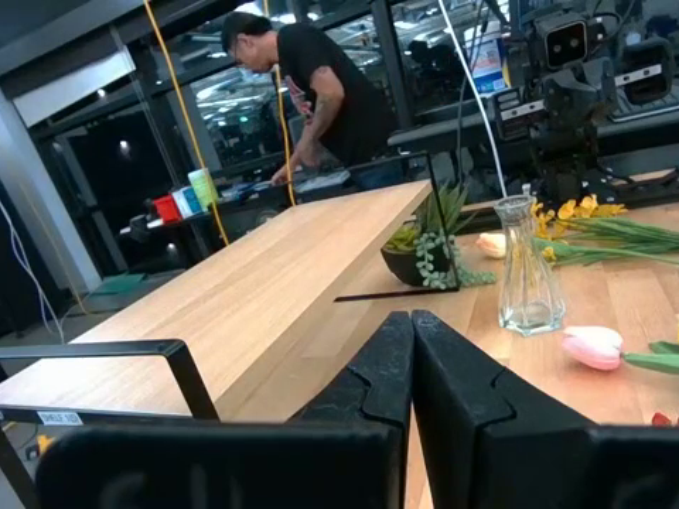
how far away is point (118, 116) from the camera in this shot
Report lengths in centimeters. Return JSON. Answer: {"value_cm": 380.5}
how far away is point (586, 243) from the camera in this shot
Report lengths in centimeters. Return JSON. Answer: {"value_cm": 57.1}
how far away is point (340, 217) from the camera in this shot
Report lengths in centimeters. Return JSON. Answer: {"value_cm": 47.7}
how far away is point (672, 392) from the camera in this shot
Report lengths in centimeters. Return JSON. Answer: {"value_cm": 31.1}
